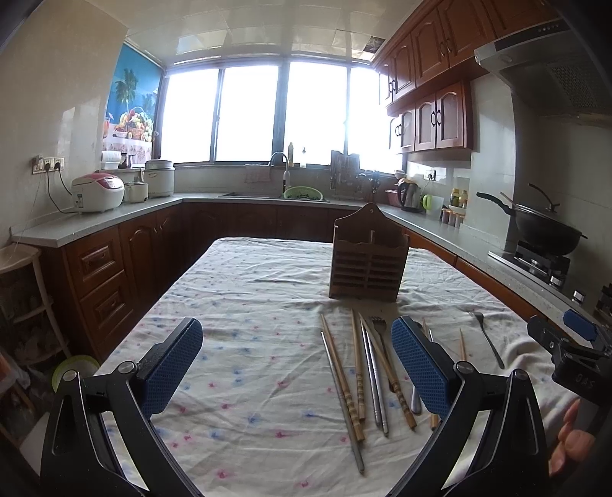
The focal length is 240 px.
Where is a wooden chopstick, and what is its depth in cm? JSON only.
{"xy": [360, 435], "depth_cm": 17.1}
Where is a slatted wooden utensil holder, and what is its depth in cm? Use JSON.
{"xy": [370, 246], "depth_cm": 41.7}
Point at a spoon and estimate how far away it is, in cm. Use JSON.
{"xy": [479, 316], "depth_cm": 35.7}
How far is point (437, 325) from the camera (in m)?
0.357
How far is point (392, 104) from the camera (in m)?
1.591
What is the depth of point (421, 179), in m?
1.872
